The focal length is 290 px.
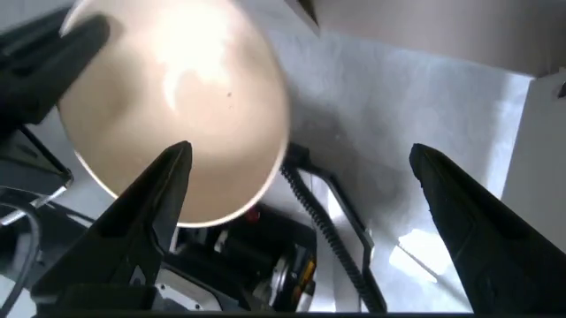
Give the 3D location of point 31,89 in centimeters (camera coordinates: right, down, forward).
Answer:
(-13.0, -3.5, 15.1)

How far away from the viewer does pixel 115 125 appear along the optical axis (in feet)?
0.687

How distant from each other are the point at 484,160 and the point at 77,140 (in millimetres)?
652

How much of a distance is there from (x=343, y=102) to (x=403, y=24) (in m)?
0.209

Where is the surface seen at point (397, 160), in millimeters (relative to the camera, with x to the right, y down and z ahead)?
(250, 8, 630)

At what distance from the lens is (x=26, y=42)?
158 mm

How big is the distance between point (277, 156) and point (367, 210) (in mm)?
537

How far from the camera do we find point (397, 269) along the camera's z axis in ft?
2.213

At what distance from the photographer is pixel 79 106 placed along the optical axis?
0.189 meters

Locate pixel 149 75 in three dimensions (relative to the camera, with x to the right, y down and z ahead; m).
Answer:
(-0.097, -0.059, 0.213)

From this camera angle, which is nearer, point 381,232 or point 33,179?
point 33,179

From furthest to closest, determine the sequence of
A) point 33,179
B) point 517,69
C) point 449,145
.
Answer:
point 449,145
point 517,69
point 33,179

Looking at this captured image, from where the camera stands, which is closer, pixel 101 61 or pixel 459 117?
pixel 101 61

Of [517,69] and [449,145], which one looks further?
[449,145]

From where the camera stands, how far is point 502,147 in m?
0.553

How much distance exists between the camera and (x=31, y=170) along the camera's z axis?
15.8 centimetres

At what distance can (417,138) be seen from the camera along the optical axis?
2.000ft

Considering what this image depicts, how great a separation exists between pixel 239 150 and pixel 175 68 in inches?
2.98

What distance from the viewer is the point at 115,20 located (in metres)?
0.179

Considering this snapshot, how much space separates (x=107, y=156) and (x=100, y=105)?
36 millimetres

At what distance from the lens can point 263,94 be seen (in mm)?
198

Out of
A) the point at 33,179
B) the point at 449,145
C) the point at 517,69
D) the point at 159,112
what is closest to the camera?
the point at 33,179
